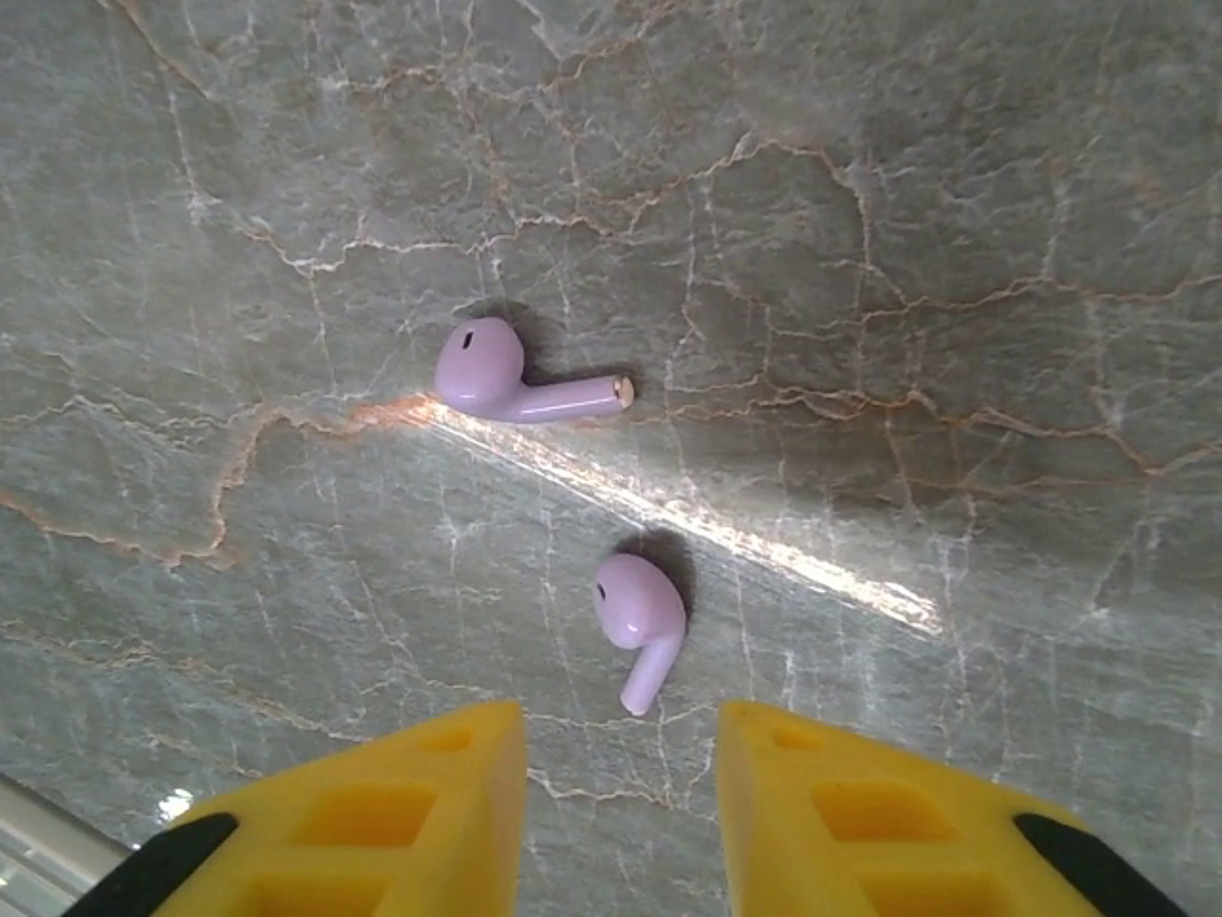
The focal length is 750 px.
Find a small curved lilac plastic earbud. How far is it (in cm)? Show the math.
Location: (638, 602)
Edges: (610, 639), (686, 619)
Span in pixels = √((686 − 610)² + (639 − 619)²) = 79 px
Actual span ≈ 1.4 cm
Depth = focal length × actual span / span in pixels = 750 × 1.4 / 79 = 13.3 cm
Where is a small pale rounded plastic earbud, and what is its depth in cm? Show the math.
Location: (478, 381)
Edges: (443, 348), (591, 415)
Span in pixels = √((591 − 443)² + (415 − 348)²) = 162 px
Actual span ≈ 2.7 cm
Depth = focal length × actual span / span in pixels = 750 × 2.7 / 162 = 12.5 cm
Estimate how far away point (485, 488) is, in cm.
14.1
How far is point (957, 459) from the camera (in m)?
0.111
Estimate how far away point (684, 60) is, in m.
0.105
